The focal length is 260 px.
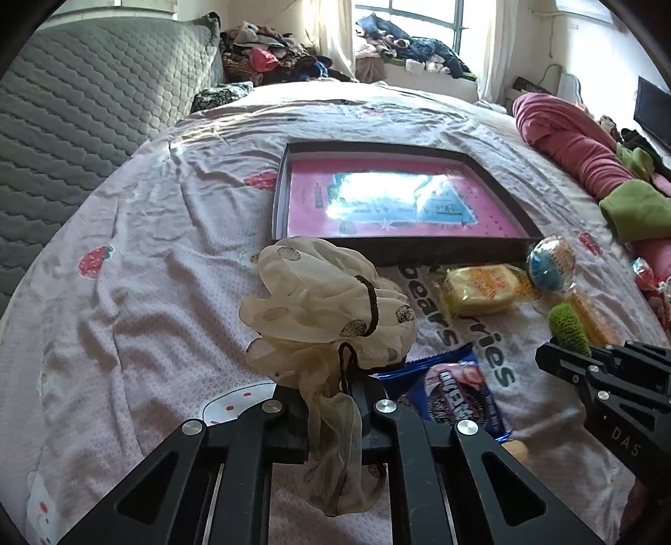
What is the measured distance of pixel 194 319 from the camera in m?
0.181

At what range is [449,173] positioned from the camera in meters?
0.375

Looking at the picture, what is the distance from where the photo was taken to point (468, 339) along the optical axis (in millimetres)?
183

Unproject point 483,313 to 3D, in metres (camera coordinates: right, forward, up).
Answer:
(0.127, 0.197, -0.034)

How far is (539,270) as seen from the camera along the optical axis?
205 millimetres

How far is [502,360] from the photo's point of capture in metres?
0.166

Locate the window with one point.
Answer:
[428,23]

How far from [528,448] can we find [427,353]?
10.9 centimetres

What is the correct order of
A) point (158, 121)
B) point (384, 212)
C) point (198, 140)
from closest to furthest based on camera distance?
point (384, 212) → point (198, 140) → point (158, 121)

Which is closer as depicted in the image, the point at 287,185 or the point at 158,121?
the point at 287,185

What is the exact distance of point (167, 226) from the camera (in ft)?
0.878

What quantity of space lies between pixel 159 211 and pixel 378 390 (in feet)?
1.141

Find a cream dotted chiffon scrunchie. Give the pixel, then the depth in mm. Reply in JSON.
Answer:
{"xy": [327, 302], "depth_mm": 83}

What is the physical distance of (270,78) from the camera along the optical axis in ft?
4.244

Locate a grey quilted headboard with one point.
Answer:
(81, 107)

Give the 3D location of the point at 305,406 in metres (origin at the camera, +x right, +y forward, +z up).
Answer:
(-0.010, 0.076, -0.043)

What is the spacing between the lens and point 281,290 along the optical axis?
0.277 feet

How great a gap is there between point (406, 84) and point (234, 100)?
6.709 ft

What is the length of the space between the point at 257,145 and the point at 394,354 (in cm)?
44.7

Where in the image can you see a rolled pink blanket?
[569,141]

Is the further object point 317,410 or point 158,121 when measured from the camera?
point 158,121

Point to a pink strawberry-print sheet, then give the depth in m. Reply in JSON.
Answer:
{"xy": [145, 293], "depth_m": 0.193}
